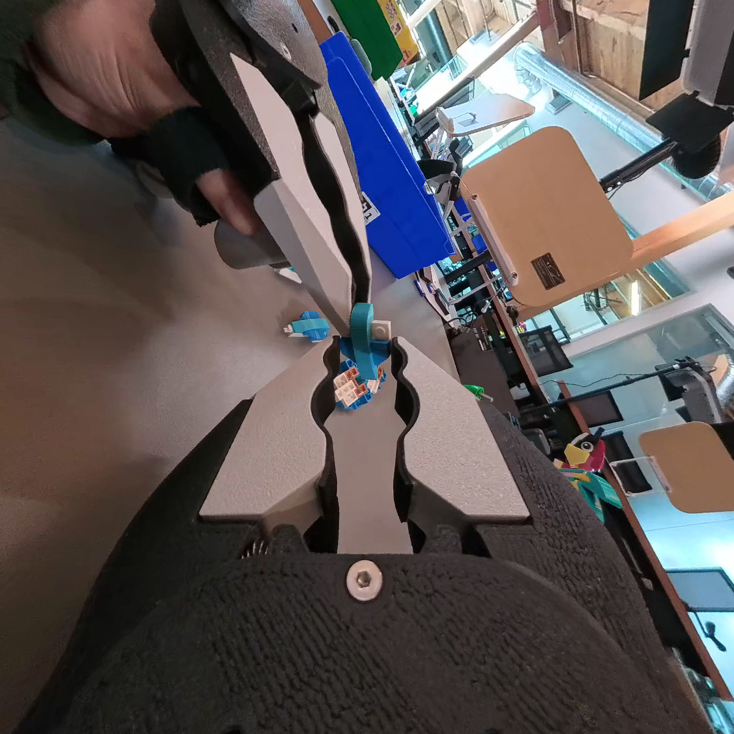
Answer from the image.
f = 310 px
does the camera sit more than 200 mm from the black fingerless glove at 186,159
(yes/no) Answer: no
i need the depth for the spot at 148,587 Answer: around 53 mm
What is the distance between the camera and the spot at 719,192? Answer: around 2654 mm
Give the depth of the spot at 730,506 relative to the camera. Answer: around 1165 mm
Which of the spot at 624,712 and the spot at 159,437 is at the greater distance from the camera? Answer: the spot at 159,437
